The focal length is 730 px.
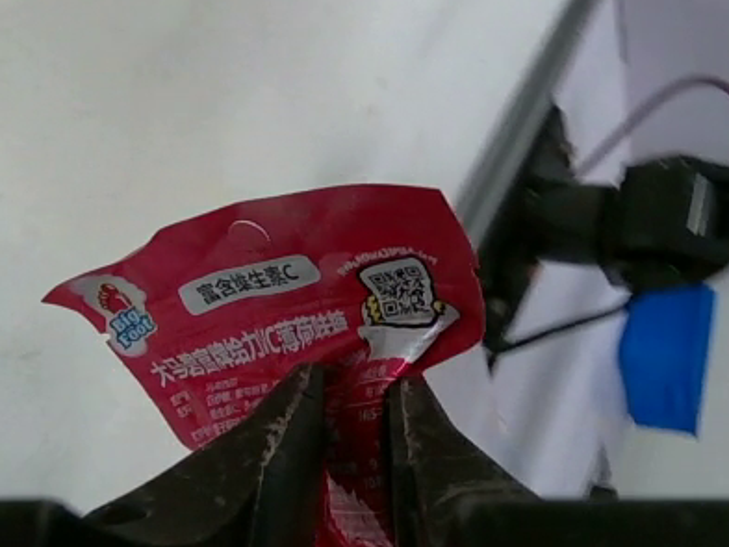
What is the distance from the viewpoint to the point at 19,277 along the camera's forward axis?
0.704 feet

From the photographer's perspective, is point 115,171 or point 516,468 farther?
point 516,468

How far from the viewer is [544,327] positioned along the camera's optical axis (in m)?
0.656

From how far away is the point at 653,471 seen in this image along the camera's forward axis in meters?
1.105

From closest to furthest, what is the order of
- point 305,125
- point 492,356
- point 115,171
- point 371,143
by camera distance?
point 115,171, point 305,125, point 371,143, point 492,356

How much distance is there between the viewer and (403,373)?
134 mm

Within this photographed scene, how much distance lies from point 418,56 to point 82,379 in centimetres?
26.3

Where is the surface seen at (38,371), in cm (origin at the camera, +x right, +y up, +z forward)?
(-9.9, -3.0, 22.2)

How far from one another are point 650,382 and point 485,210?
0.546 meters

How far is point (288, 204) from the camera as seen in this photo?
131 mm

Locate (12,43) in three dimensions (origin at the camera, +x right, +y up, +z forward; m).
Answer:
(-0.098, 0.064, 0.207)

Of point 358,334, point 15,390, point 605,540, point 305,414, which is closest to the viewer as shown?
point 605,540

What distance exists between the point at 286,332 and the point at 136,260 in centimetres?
3.2

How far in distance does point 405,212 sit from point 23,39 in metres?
0.144

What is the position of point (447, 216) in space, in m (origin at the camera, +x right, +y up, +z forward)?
(0.015, 0.010, 0.127)

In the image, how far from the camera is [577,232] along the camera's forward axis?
0.503 m

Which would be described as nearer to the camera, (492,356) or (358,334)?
(358,334)

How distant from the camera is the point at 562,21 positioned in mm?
623

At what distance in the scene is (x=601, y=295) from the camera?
82.3cm

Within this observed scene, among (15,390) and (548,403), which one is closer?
(15,390)

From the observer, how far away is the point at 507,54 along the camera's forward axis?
52.2cm

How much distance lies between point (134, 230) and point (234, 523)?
0.197 meters

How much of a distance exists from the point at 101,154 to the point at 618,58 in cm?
64.2
